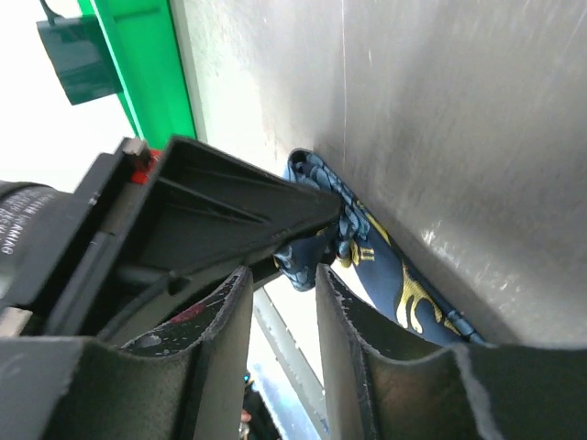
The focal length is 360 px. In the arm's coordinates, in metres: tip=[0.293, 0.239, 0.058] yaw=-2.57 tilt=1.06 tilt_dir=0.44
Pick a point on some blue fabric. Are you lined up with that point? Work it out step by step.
Blue fabric: at (358, 240)
Spot straight below the gripper: (360, 238)
Offset right in the picture ~ 0.000 m
Offset up in the picture ~ -0.002 m
Picture right, in the arm's axes = (cos(yaw), sin(yaw)) = (cos(-2.57), sin(-2.57)) = (-0.841, -0.541)
Picture up, in the arm's axes = (-sin(yaw), cos(yaw)) = (0.541, -0.841)
Move = offset right * picture right + offset up * picture up = 0.000 * (-0.841, -0.541) + (-0.002) * (0.541, -0.841) = (-0.001, 0.002) m
New position = tip + move = (0.293, 0.239) + (-0.001, 0.002) = (0.292, 0.241) m
Distance to move = sqrt((-0.001)**2 + 0.002**2) = 0.002 m
Lined up (within 0.02 m)? 0.002 < 0.02, so yes
